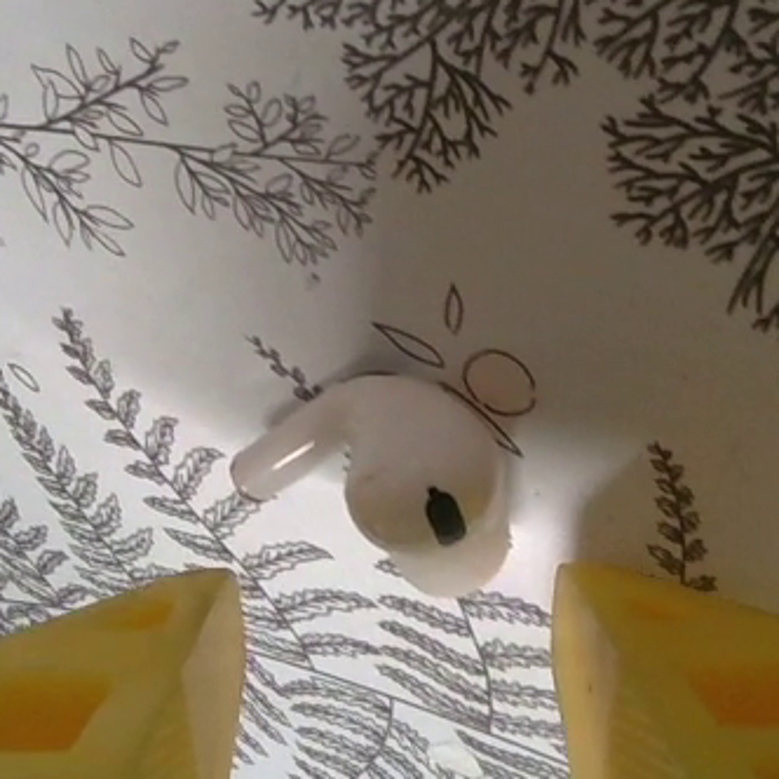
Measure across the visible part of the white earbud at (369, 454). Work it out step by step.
Real size ≈ 2.6 cm
Endpoints: (294, 413), (508, 531)
Size in pixels = sqrt((508 - 294)^2 + (531 - 413)^2) = 244 px
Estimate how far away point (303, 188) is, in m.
0.090
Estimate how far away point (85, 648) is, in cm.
7.3
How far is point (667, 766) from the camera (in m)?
0.059
